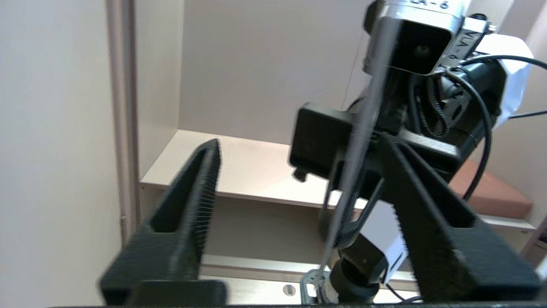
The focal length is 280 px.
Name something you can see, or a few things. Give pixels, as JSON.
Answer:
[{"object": "sign", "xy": [362, 141]}]

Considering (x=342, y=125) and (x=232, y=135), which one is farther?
(x=232, y=135)

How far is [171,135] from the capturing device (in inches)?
46.68

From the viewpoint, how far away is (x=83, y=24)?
1.769 feet

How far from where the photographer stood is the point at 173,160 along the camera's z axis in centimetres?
104.5

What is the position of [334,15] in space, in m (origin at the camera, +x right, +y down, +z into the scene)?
(0.250, -0.569, 1.151)

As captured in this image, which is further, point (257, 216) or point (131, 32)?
point (257, 216)

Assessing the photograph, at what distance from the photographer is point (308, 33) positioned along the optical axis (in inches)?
46.07

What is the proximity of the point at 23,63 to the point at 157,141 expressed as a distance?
2.047 feet

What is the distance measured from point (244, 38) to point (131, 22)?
53.3 centimetres

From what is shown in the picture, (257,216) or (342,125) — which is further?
(257,216)

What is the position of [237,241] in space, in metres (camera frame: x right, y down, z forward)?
(-0.157, 0.375, 1.202)

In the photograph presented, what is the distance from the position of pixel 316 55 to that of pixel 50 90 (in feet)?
3.236

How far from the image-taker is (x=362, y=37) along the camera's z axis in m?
1.172

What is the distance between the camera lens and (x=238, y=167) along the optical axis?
3.617ft

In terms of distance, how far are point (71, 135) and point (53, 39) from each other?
172 mm

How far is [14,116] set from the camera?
15.00 inches

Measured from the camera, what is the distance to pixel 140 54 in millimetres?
757
